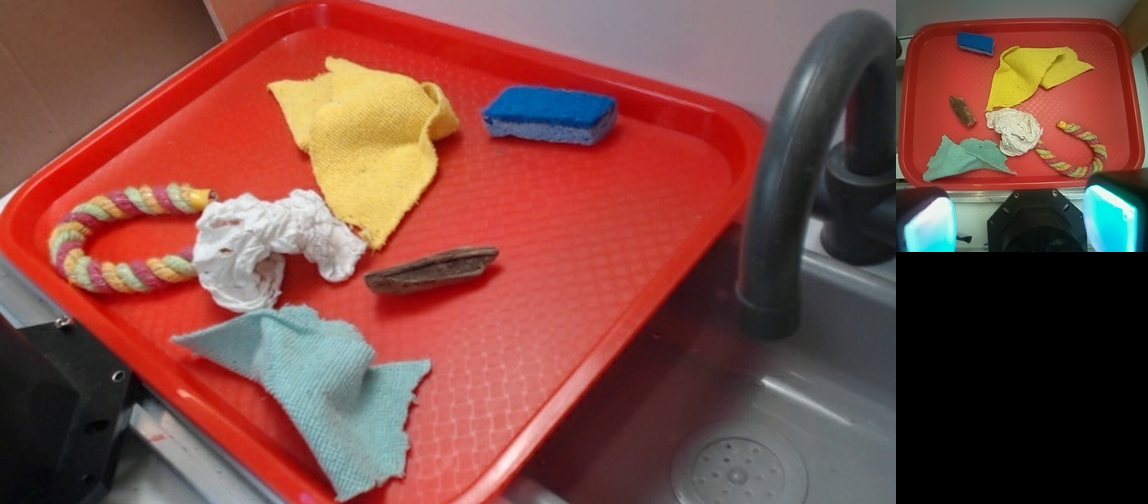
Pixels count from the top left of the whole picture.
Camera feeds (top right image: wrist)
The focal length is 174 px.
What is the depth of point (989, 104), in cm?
29.2
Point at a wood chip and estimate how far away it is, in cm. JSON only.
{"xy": [962, 110], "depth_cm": 28.2}
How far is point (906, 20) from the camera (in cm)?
29.2
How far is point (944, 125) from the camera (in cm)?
29.2
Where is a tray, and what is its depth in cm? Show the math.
Pixel: (930, 78)
Endpoints: (901, 107), (1137, 102)
Span in the image = √((1137 - 901)² + (107 - 102)²) = 236 px
Real span ≈ 40.6 cm
Distance = focal length · real span / span in the image = 174 · 40.6 / 236 = 29.9 cm
